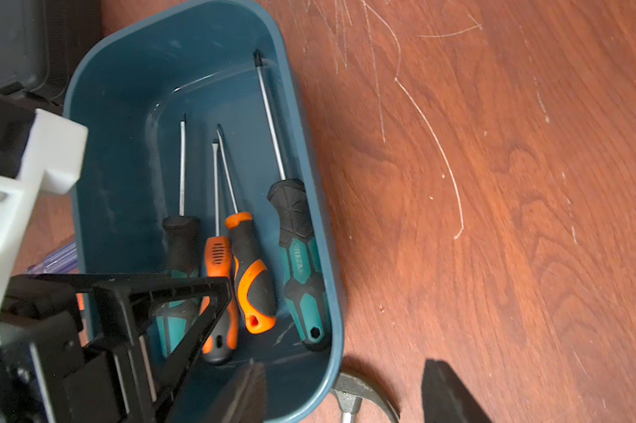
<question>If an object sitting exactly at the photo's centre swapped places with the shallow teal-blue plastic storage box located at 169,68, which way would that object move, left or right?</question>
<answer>left</answer>
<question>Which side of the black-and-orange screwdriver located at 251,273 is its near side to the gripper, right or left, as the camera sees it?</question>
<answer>right</answer>
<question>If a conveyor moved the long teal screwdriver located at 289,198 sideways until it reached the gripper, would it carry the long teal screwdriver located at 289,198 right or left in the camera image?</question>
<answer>right</answer>
